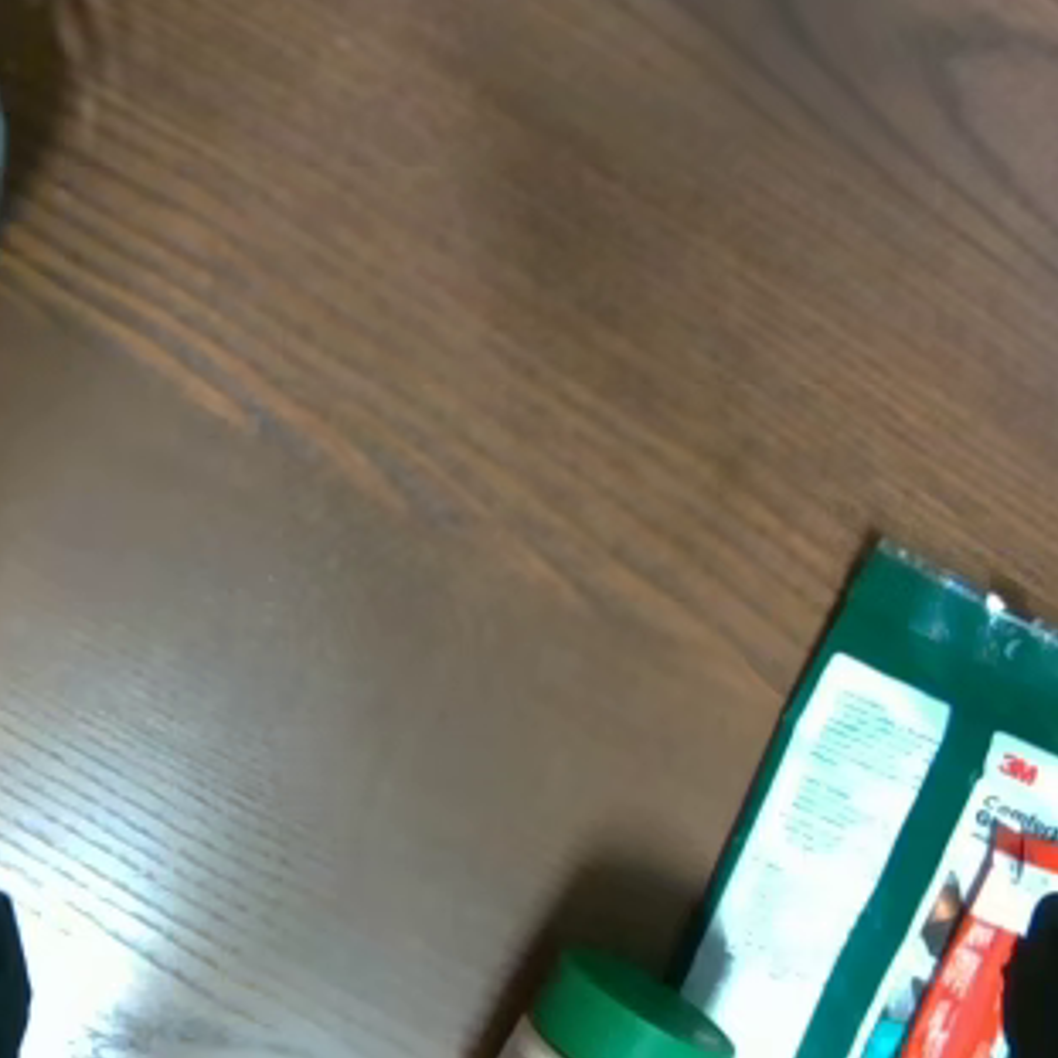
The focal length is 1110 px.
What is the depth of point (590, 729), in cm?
39.9
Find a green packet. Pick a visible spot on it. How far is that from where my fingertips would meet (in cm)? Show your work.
Where the fingertips would meet: pixel (495, 954), depth ≈ 9.5 cm
Green packet: pixel (971, 733), depth ≈ 41.1 cm
Ahead = object depth - fingertip depth = 41.1 - 9.5 = 31.6 cm
Right of the fingertips ≈ 17.4 cm
Down from the fingertips ≈ 3.0 cm
Total distance = √(ahead² + right² + down²) = √(31.6² + 17.4² + 3.0²) = 36.2 cm
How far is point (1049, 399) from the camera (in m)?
0.424
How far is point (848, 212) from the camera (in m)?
0.412
